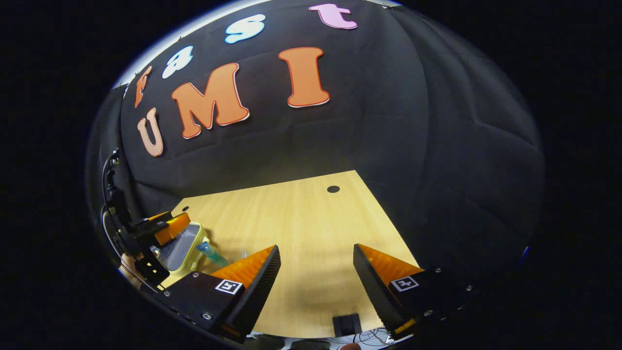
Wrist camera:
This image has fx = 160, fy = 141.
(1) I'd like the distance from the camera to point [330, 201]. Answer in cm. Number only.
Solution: 58.8
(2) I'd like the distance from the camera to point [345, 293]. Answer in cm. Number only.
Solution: 25.8
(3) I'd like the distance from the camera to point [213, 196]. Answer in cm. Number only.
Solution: 77.7
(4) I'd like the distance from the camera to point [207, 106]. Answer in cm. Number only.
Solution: 47.0
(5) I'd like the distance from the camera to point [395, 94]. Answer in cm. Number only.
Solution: 51.3
